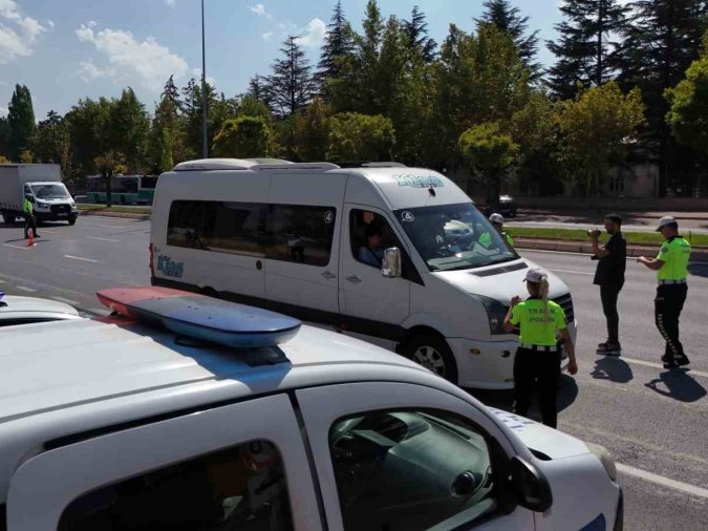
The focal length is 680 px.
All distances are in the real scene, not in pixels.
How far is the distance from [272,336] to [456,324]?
4.79 meters

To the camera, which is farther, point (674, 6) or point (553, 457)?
point (674, 6)

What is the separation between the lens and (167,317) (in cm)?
230

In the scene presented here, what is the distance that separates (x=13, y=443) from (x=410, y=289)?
5.64m

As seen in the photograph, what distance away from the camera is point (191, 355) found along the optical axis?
209 cm

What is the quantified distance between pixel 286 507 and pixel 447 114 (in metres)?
39.4

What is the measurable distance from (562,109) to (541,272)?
43.4m

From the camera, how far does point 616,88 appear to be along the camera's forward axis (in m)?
38.8

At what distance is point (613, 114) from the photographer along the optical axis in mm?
37937

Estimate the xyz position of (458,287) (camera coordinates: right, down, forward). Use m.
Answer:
(1.03, 0.21, 6.67)

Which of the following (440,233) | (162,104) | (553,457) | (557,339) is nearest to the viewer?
(553,457)

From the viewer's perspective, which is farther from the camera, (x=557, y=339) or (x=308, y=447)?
(x=557, y=339)

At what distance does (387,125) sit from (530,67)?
63.4 ft

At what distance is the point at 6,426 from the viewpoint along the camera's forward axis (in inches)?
61.1

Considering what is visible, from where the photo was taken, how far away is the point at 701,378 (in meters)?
7.73

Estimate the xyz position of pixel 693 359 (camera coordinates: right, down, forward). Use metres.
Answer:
(4.23, 1.17, 8.51)

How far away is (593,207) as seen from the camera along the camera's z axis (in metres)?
46.4

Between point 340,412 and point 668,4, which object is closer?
point 340,412

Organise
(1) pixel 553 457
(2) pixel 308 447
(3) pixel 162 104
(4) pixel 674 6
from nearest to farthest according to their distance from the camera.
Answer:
(2) pixel 308 447 → (1) pixel 553 457 → (4) pixel 674 6 → (3) pixel 162 104

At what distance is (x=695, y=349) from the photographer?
8.95 metres

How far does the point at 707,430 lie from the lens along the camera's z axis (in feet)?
20.2

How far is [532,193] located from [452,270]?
4765 cm

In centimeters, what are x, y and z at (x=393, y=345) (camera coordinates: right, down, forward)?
(42, 85, 718)
